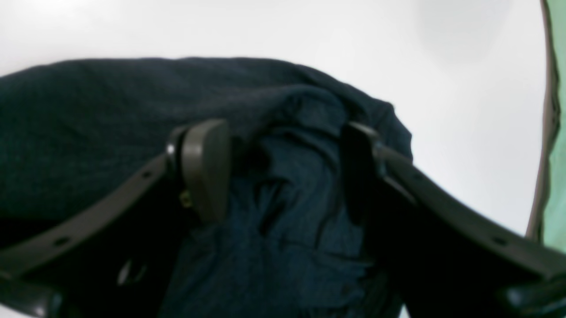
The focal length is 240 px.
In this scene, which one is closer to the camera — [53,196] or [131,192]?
[131,192]

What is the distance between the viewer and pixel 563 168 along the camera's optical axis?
0.201 m

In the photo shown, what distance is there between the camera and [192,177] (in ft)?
0.249

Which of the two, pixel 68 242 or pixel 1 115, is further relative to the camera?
pixel 1 115

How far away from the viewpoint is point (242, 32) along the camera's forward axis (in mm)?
142

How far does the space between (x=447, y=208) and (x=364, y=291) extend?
0.319 ft

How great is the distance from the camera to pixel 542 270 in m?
0.043

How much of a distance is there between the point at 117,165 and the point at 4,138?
0.043 meters

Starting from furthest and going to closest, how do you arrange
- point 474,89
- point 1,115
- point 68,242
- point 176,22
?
point 474,89 → point 176,22 → point 1,115 → point 68,242

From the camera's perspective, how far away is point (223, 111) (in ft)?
0.390

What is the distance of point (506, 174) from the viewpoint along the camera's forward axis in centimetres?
18.8

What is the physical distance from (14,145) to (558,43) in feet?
1.218

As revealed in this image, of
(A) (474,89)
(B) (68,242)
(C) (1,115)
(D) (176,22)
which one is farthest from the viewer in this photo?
(A) (474,89)

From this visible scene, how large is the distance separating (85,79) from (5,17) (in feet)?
0.202

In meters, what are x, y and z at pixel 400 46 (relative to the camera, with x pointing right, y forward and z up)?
(0.080, 0.166, 0.078)

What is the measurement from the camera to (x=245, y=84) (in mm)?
125

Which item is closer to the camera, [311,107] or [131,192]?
[131,192]

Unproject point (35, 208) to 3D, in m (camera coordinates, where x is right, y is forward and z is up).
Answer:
(-0.104, 0.099, -0.021)

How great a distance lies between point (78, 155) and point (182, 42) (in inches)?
3.07

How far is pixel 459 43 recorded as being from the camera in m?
0.177

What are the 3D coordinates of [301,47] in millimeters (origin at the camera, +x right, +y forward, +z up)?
(11, 150, 70)

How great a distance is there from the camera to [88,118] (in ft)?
0.354

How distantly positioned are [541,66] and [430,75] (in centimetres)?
11.3
